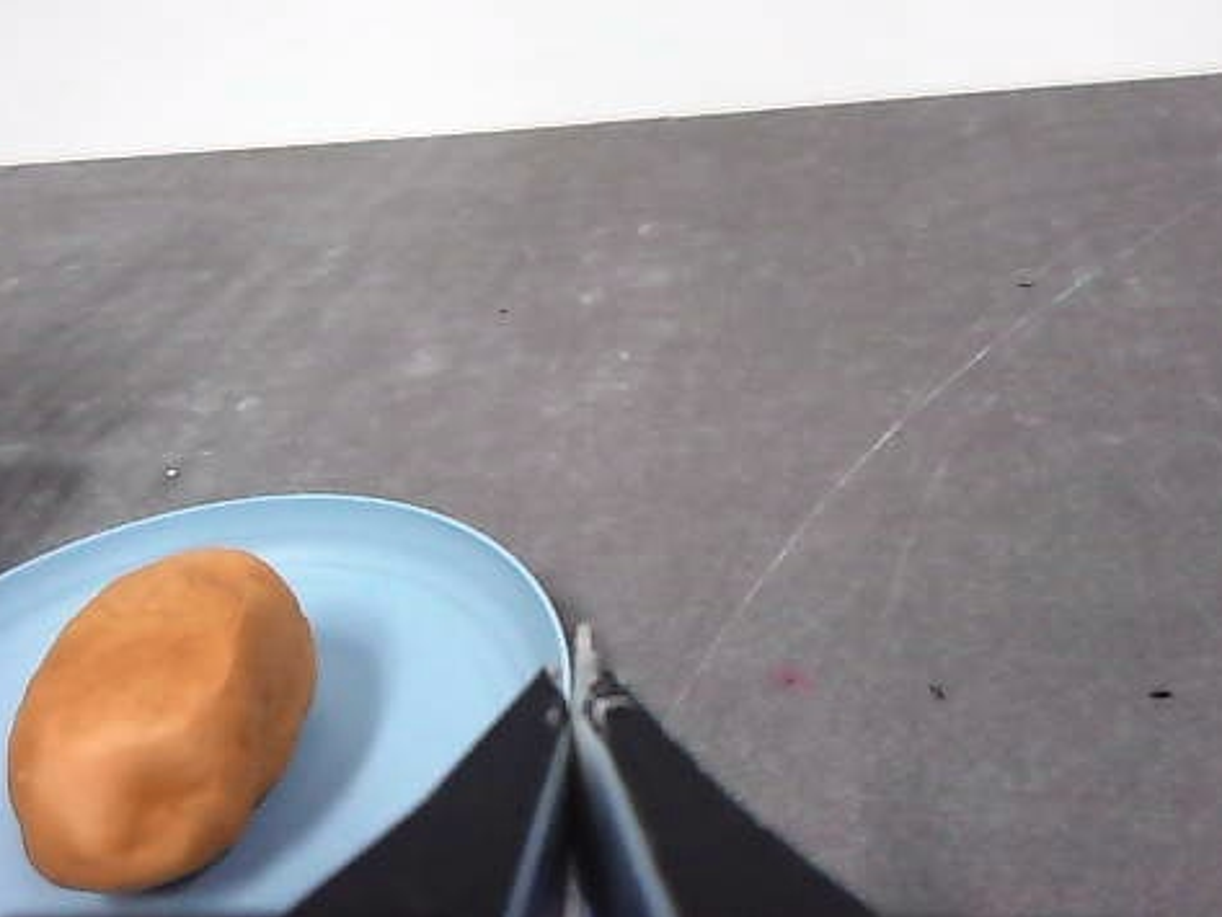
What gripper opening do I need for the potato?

5.8 centimeters

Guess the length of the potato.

8.3 centimeters

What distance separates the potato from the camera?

24.4 centimeters

